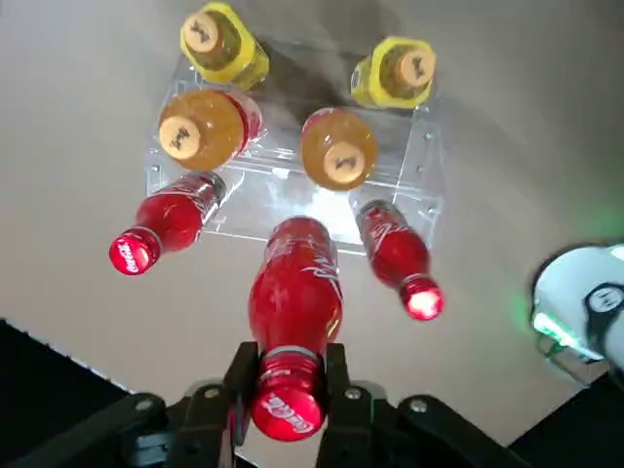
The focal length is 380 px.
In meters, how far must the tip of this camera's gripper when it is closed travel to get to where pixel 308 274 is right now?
0.05

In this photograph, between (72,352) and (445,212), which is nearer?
(445,212)

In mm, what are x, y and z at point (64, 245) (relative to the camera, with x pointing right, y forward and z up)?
(-397, 598, -9)

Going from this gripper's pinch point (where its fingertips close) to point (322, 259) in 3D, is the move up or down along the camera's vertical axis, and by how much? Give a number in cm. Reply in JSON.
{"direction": "up", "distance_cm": 3.9}

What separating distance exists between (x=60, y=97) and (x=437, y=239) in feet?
1.93

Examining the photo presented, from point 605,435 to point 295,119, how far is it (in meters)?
0.79

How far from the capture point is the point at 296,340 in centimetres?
15.9

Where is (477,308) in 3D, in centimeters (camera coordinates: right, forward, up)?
(27.9, 64.3, -11.8)

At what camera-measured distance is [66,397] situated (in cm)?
66.9

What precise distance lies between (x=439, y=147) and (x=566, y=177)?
0.673 ft

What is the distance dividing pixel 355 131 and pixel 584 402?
0.74 meters

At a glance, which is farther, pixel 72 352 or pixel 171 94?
pixel 72 352

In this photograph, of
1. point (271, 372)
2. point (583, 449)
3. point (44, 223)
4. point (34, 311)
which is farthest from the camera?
point (583, 449)

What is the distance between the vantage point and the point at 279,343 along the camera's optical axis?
6.22 inches

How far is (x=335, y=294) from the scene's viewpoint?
0.20 metres

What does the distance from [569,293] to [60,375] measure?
2.842 ft

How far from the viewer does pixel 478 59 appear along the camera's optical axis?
20.11 inches

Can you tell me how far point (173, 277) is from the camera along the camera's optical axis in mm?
618

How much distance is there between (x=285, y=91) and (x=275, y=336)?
43.7 centimetres

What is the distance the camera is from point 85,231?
1.935 ft

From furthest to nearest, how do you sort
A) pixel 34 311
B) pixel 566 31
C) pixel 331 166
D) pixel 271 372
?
pixel 34 311 > pixel 566 31 > pixel 331 166 > pixel 271 372

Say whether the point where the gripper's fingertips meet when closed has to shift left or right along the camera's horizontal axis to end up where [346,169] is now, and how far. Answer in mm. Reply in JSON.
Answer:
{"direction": "right", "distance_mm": 31}

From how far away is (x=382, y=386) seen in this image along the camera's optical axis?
0.70m

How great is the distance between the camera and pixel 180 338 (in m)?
0.66

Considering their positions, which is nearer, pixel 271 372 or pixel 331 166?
pixel 271 372

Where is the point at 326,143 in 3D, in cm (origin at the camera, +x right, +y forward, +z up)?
(1.0, 29.5, 7.4)

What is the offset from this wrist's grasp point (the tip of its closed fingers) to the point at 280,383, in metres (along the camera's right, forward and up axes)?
(-0.003, -0.025, 0.001)
